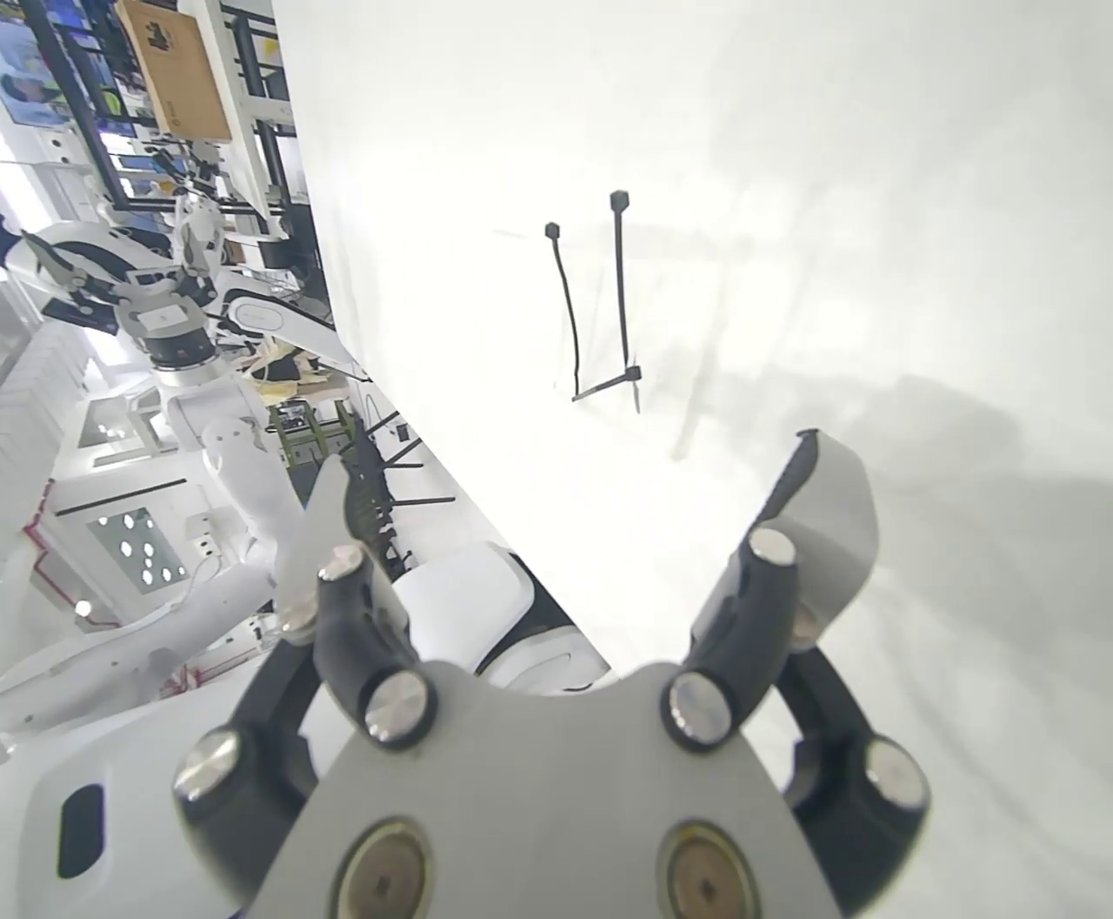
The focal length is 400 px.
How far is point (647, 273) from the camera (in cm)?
16.5
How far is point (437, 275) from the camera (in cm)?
32.1
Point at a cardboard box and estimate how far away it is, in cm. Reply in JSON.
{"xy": [168, 43], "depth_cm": 103.2}
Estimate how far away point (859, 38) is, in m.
0.10
